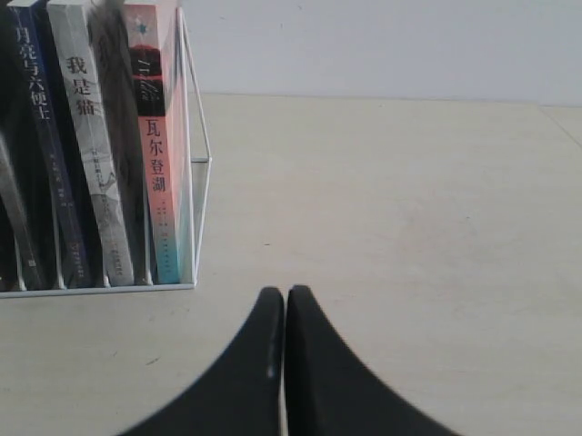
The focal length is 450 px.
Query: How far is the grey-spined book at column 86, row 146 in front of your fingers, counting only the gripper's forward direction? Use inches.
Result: Looks like 6.7 inches.
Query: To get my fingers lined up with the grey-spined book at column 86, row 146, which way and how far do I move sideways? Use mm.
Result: Just about 121 millimetres left.
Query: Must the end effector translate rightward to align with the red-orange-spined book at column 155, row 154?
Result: No
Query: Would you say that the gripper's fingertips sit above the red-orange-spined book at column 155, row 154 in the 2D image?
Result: No.
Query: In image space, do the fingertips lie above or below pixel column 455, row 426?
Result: In the picture, the fingertips are above pixel column 455, row 426.
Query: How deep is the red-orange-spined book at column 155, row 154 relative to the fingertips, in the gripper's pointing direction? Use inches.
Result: Still 6.9 inches.
